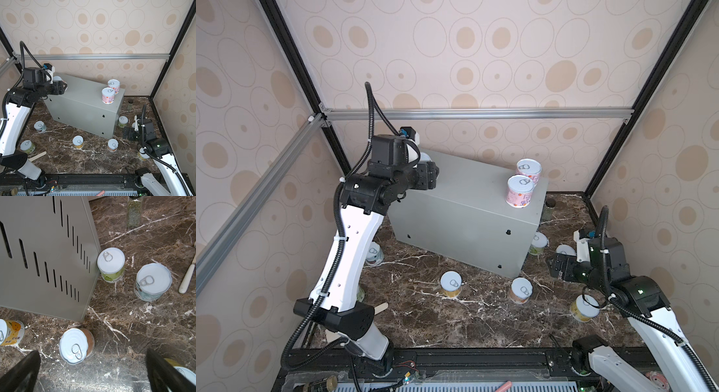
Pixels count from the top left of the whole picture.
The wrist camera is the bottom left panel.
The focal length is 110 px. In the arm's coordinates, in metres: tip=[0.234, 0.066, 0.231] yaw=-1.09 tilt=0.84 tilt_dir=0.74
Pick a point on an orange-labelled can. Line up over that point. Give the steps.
Orange-labelled can: at (76, 346)
Going straight down, the gripper lands at: (114, 340)
Gap right in the picture: about -0.083 m
Gap up in the picture: about -0.010 m
Picture right, in the arm's axes = (cos(yaw), sin(yaw)) = (cos(-1.09), sin(-1.09)) = (0.462, -0.887)
Picture up, in the arm's axes = (-sin(yaw), cos(yaw)) = (0.887, 0.462)
Move = gap right * picture right + gap up * picture up = -0.083 * (0.462, -0.887) + (-0.010) * (0.887, 0.462) = (-0.047, 0.069) m
Goal = tip + move = (0.234, 0.066) + (-0.047, 0.069) = (0.187, 0.135) m
Distance to move = sqrt((-0.047)^2 + 0.069^2) = 0.083 m
Lined up before moving (within 0.02 m)? 0.083 >= 0.02, so no
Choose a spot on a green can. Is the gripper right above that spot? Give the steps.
Green can: at (111, 264)
Going straight down, the gripper lands at: (114, 340)
Gap right in the picture: about 0.012 m (as if seen from straight overhead; perspective puts the point's pixel left of the landing spot)
Gap up in the picture: about 0.182 m
Picture right, in the arm's axes = (cos(yaw), sin(yaw)) = (cos(-1.09), sin(-1.09)) = (0.462, -0.887)
Picture up, in the arm's axes = (-sin(yaw), cos(yaw)) = (0.887, 0.462)
Move = gap right * picture right + gap up * picture up = 0.012 * (0.462, -0.887) + 0.182 * (0.887, 0.462) = (0.167, 0.073) m
Goal = tip + move = (0.234, 0.066) + (0.167, 0.073) = (0.401, 0.139) m
Distance to move = sqrt(0.167^2 + 0.073^2) = 0.182 m
Lined up (within 0.02 m)? 0.182 >= 0.02, so no
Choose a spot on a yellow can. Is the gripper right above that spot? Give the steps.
Yellow can: at (190, 375)
Going straight down, the gripper lands at: (114, 340)
Gap right in the picture: about 0.135 m
Gap up in the picture: about -0.051 m
Picture right, in the arm's axes = (cos(yaw), sin(yaw)) = (cos(-1.09), sin(-1.09)) = (0.462, -0.887)
Picture up, in the arm's axes = (-sin(yaw), cos(yaw)) = (0.887, 0.462)
Move = gap right * picture right + gap up * picture up = 0.135 * (0.462, -0.887) + (-0.051) * (0.887, 0.462) = (0.017, -0.143) m
Goal = tip + move = (0.234, 0.066) + (0.017, -0.143) = (0.251, -0.077) m
Distance to move = sqrt(0.017^2 + (-0.143)^2) = 0.144 m
Lined up (within 0.02 m)? 0.144 >= 0.02, so no
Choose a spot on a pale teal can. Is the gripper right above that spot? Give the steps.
Pale teal can: at (153, 281)
Going straight down, the gripper lands at: (114, 340)
Gap right in the picture: about 0.104 m
Gap up in the picture: about 0.124 m
Picture right, in the arm's axes = (cos(yaw), sin(yaw)) = (cos(-1.09), sin(-1.09)) = (0.462, -0.887)
Picture up, in the arm's axes = (-sin(yaw), cos(yaw)) = (0.887, 0.462)
Move = gap right * picture right + gap up * picture up = 0.104 * (0.462, -0.887) + 0.124 * (0.887, 0.462) = (0.158, -0.035) m
Goal = tip + move = (0.234, 0.066) + (0.158, -0.035) = (0.392, 0.031) m
Distance to move = sqrt(0.158^2 + (-0.035)^2) = 0.162 m
Lined up (within 0.02 m)? 0.162 >= 0.02, so no
